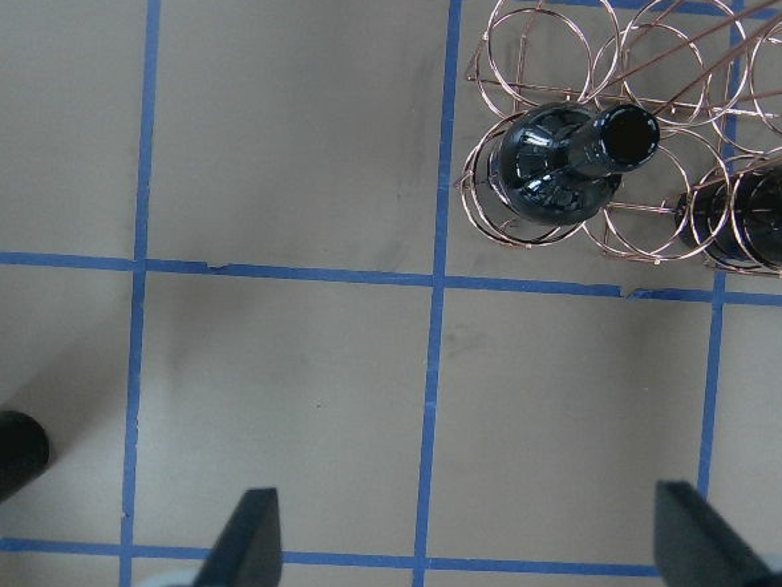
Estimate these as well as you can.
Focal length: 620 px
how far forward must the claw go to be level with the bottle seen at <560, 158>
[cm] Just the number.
17.1
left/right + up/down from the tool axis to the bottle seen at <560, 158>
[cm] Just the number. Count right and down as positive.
6.2, -9.7
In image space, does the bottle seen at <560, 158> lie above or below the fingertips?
above
